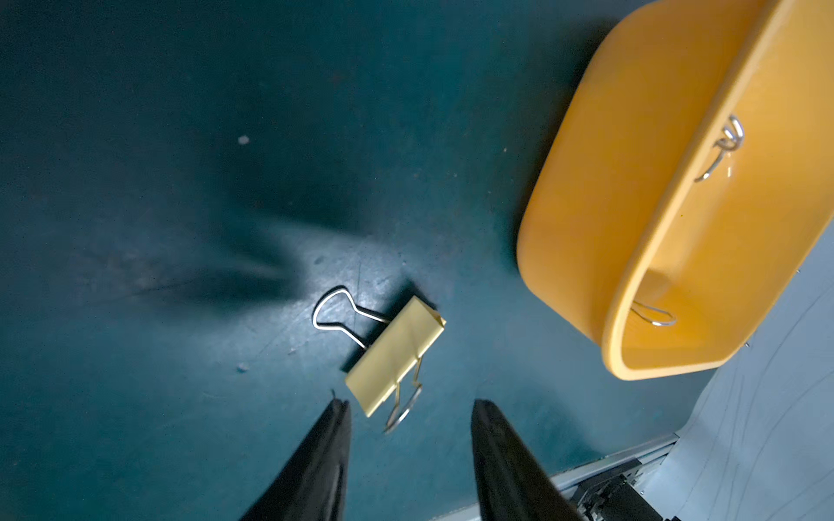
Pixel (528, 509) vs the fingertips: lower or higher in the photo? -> lower
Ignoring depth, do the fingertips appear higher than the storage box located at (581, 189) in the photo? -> no
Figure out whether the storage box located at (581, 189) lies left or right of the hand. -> right
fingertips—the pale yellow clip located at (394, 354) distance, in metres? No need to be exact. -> 0.04 m
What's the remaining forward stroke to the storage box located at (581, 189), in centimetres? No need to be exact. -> 5 cm
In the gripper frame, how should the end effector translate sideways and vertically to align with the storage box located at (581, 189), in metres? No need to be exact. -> right 0.07 m, then up 0.06 m
